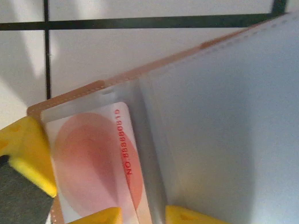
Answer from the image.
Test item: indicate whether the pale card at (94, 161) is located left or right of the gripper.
Left

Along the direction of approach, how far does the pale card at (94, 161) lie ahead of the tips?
0.019 m

